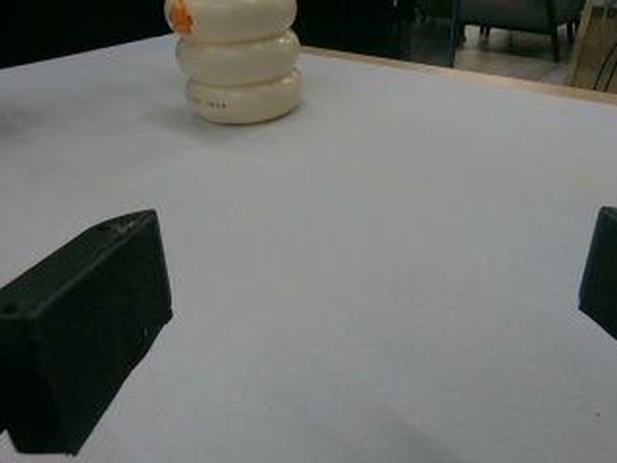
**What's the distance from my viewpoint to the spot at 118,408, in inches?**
Roughly 6.1 in.

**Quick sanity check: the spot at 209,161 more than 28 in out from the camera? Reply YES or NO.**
NO.

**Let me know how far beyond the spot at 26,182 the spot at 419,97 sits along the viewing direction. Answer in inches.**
Roughly 3.5 in.

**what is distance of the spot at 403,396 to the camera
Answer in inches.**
Roughly 5.7 in.

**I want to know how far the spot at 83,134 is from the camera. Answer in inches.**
Roughly 14.8 in.

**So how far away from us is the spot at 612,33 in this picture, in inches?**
Roughly 47.0 in.

